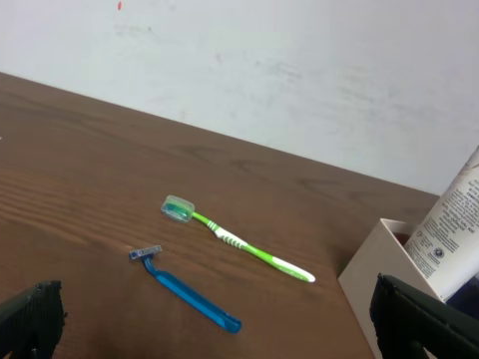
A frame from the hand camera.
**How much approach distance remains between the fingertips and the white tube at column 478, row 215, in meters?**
0.13 m

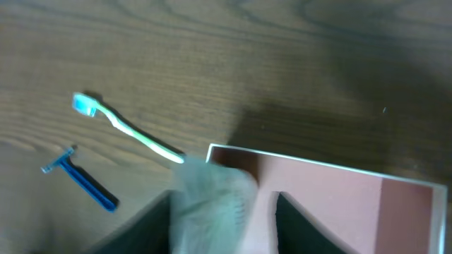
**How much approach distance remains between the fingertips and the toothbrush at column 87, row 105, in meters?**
0.23 m

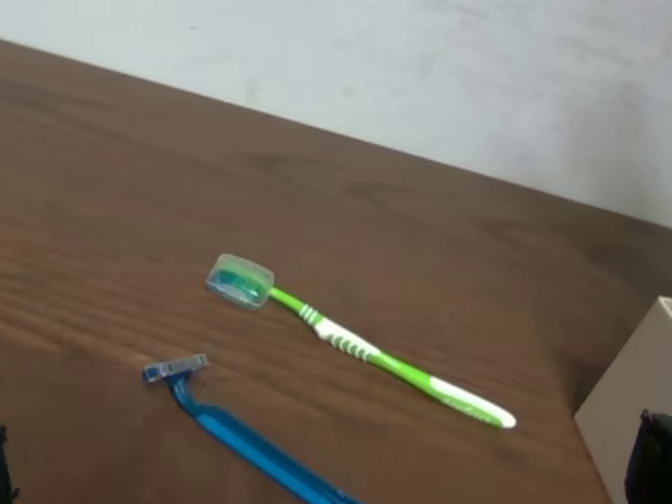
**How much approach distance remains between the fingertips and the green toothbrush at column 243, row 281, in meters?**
0.25 m

